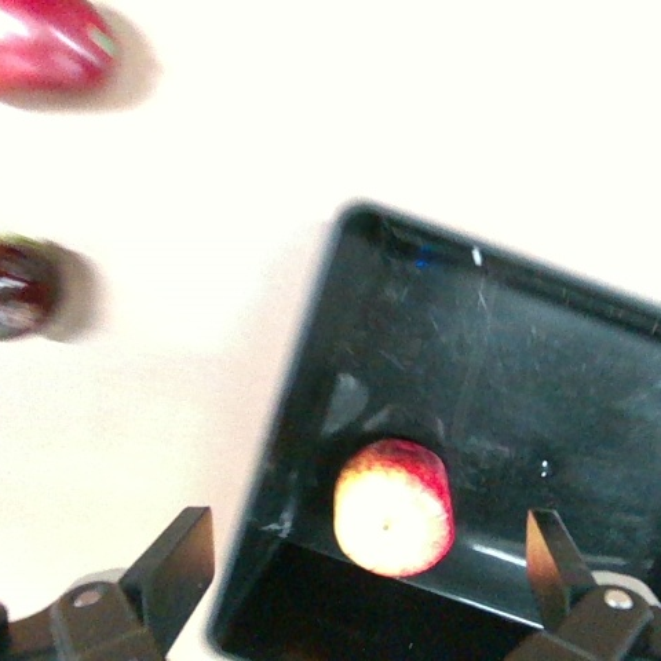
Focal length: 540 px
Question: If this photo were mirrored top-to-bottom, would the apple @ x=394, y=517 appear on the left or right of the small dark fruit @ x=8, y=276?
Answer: right

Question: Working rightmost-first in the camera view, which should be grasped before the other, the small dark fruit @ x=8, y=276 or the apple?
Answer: the apple

